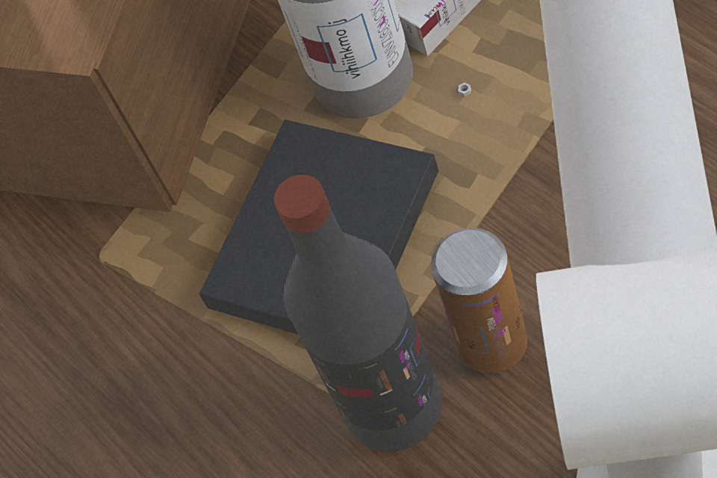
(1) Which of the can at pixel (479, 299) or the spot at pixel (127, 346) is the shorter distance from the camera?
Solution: the can at pixel (479, 299)
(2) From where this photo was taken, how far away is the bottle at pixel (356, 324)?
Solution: approximately 98.4 cm
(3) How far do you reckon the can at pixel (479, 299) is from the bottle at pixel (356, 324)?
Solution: approximately 11.5 cm
